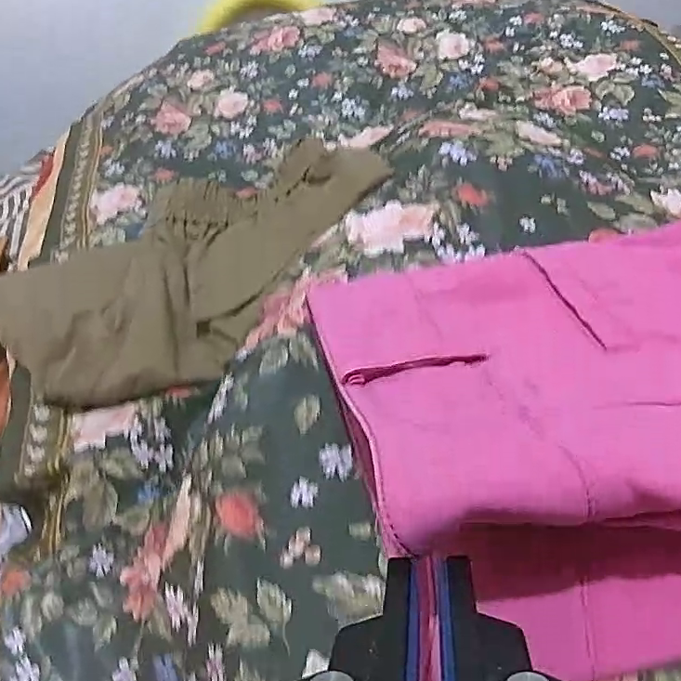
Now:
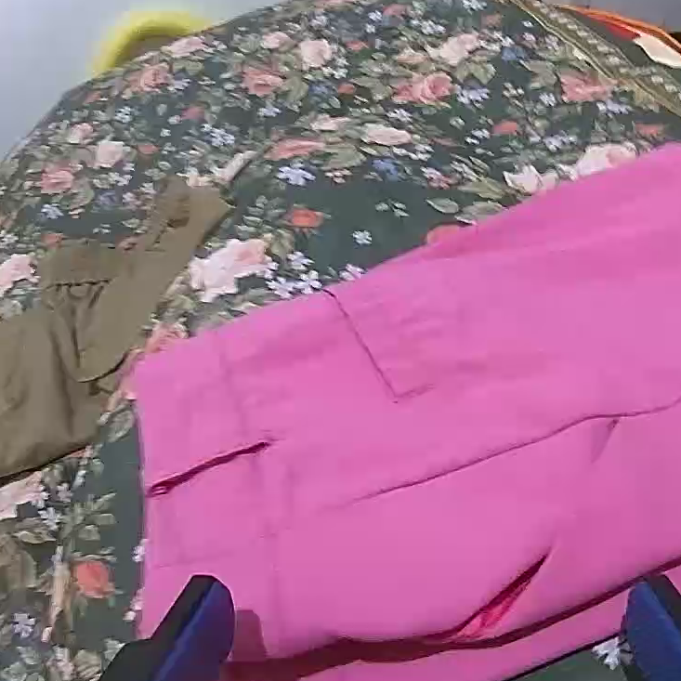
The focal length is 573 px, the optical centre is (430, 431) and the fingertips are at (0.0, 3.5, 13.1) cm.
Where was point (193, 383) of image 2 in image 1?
[380, 306]
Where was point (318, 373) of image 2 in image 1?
[518, 314]
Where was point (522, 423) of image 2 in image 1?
out of view
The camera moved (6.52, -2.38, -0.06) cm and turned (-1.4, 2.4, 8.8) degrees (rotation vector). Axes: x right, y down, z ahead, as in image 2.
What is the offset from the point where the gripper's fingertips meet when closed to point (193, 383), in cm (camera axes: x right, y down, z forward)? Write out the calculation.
In image 1: (380, 306)
Lens distortion: too large to triangulate
Depth ≈ 22.6 cm
Right of the camera ≈ -10.0 cm
Down from the camera ≈ -2.0 cm
From the fingertips = (right, down, depth) - fingertips = (-10.0, -2.0, 22.6) - (0.0, 3.5, 13.1) = (-10.0, -5.5, 9.5) cm
Would closing now pinch that exact spot? no
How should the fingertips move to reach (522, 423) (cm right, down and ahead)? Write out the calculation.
In image 1: out of view, so can't triangulate
Depth ≈ 17.3 cm
Right of the camera = (x - centre x) · depth / focal length = (522 - 430) · 17.3 / 573 = 2.8 cm
Down from the camera = (y - centre y) · depth / focal length = (423 - 431) · 17.3 / 573 = -0.2 cm
From the fingertips = (right, down, depth) - fingertips = (2.8, -0.2, 17.3) - (0.0, 3.5, 13.1) = (2.8, -3.7, 4.2) cm
Would closing now pinch that exact spot? no
